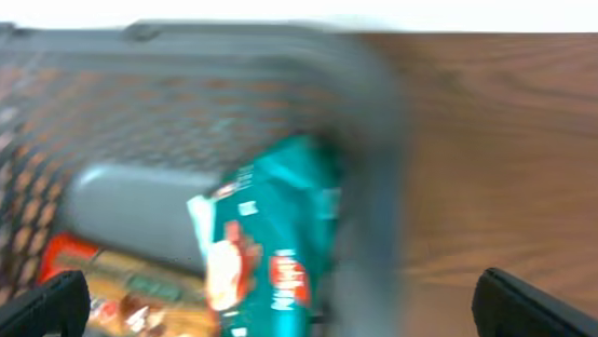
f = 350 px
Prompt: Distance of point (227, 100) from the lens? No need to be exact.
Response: 11 inches

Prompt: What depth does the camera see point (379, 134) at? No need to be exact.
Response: 7 inches

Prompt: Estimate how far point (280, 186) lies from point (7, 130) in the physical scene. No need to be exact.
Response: 13 inches

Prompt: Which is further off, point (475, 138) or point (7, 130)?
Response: point (475, 138)

